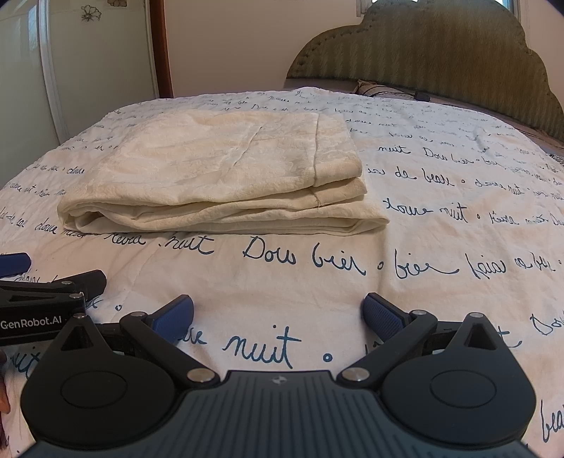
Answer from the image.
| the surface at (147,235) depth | 19 centimeters |
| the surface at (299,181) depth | 17 centimeters |
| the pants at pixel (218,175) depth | 19 centimeters |
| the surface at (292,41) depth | 112 centimeters |
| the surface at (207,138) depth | 25 centimeters |
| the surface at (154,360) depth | 6 centimeters |
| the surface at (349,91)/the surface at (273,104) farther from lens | the surface at (349,91) |
